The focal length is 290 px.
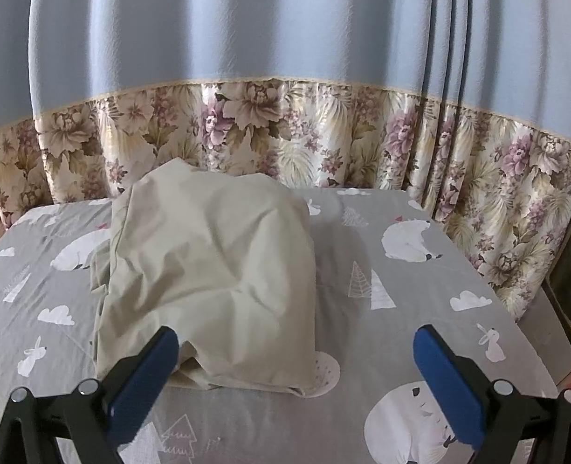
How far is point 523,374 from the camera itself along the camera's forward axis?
231 mm

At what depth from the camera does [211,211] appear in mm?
303

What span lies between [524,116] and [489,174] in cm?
21.4

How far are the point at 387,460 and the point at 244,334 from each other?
0.578 feet

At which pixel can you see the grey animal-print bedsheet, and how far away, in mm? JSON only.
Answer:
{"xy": [410, 323], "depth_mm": 320}

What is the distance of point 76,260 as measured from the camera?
1.328 ft

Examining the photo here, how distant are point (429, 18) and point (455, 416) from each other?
716mm

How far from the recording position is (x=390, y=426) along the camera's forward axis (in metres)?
0.211

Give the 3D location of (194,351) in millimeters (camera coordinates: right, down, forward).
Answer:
(-78, 100, 219)

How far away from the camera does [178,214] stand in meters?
0.307

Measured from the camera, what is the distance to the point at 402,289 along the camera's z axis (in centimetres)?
37.3

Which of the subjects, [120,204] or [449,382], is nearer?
[449,382]

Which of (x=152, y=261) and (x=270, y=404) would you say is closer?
(x=270, y=404)

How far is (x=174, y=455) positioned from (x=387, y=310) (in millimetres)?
296

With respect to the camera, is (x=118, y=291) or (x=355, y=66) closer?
(x=118, y=291)

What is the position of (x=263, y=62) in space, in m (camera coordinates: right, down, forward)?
(-0.053, -0.389, 0.576)

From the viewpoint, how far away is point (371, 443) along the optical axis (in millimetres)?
198

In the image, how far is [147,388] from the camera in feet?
0.262
